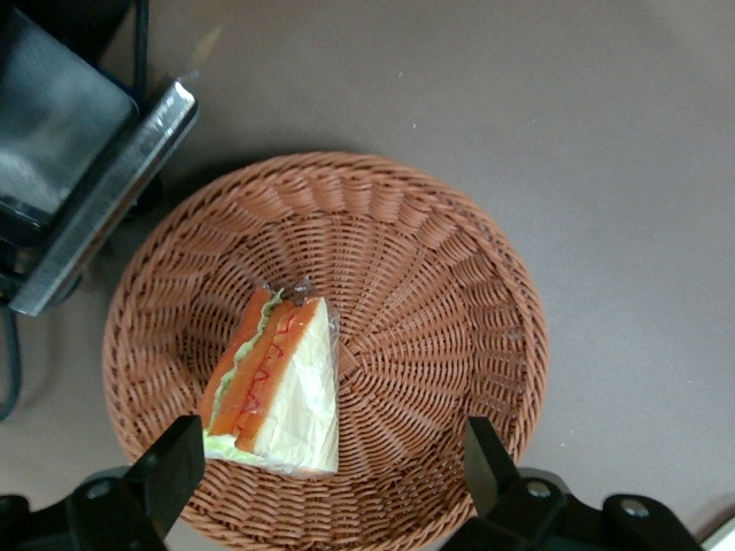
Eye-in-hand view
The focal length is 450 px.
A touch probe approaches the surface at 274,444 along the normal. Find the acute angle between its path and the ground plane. about 19 deg
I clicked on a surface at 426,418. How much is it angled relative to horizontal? about 6 deg
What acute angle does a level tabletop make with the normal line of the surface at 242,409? about 20 deg
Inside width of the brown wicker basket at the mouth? about 26.4 centimetres
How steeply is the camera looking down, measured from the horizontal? about 78 deg
